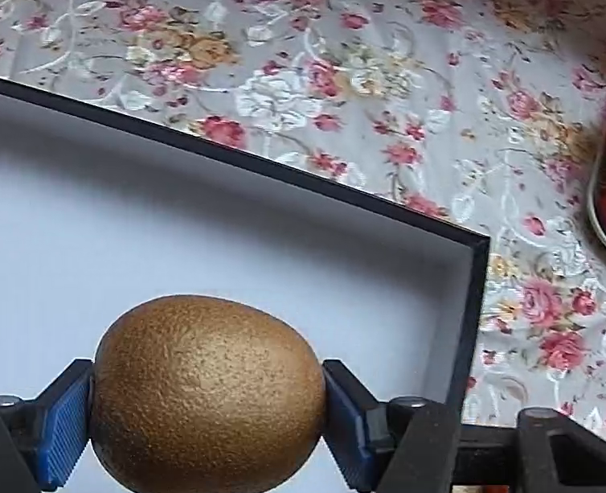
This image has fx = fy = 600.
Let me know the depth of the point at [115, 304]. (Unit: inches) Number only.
9.9
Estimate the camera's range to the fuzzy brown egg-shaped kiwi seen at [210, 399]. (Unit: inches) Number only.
4.6
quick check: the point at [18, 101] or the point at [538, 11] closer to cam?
point at [18, 101]
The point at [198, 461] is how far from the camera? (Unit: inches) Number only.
4.5
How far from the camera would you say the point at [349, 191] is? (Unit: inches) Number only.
9.9
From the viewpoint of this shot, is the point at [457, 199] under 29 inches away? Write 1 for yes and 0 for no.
1
